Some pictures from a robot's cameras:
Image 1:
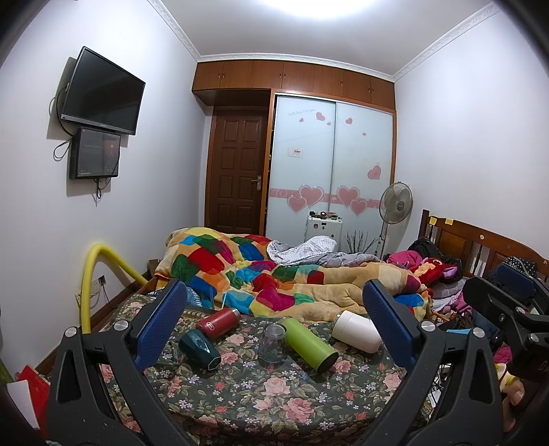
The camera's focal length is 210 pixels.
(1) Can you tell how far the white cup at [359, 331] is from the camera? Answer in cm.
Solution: 44.0 cm
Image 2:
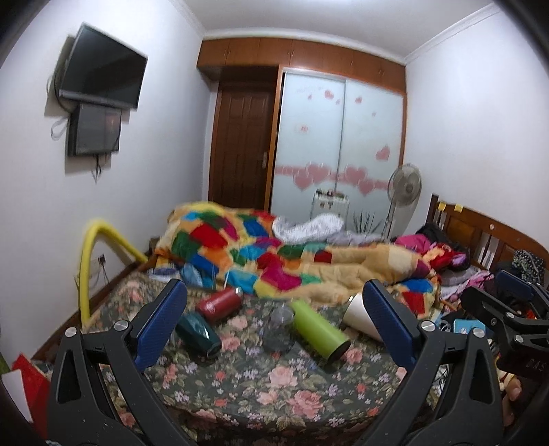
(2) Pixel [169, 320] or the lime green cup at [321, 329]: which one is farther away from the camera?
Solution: the lime green cup at [321, 329]
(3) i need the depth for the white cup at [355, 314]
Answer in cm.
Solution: 43.0 cm
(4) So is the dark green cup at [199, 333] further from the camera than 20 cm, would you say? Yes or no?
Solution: yes
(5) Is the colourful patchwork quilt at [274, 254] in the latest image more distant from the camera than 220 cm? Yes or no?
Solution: no
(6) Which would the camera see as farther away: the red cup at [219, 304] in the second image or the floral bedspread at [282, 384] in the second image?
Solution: the red cup
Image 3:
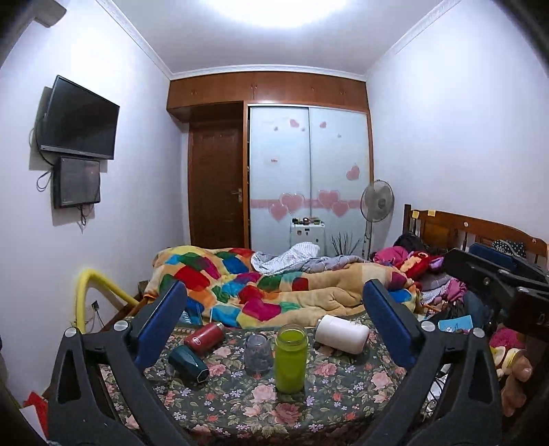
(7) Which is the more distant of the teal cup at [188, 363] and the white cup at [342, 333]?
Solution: the white cup
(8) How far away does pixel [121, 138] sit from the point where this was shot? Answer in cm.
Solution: 134.0 cm
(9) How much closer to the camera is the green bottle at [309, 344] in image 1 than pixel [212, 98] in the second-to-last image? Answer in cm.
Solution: 215.3 cm
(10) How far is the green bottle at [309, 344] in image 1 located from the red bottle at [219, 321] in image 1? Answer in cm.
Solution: 22.9 cm
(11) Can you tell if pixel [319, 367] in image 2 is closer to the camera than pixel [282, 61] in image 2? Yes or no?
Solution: yes
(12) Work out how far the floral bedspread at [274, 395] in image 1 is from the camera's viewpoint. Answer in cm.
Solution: 32.5 cm
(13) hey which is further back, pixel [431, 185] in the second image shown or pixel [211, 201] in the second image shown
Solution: pixel [211, 201] in the second image shown
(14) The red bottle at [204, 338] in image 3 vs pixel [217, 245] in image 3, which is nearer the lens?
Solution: the red bottle at [204, 338] in image 3
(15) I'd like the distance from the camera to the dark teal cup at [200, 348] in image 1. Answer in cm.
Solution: 37.5 cm
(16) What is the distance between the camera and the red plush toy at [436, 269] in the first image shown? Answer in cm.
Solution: 95.1 cm
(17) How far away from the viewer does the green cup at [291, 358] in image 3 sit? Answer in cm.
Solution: 32.1 cm
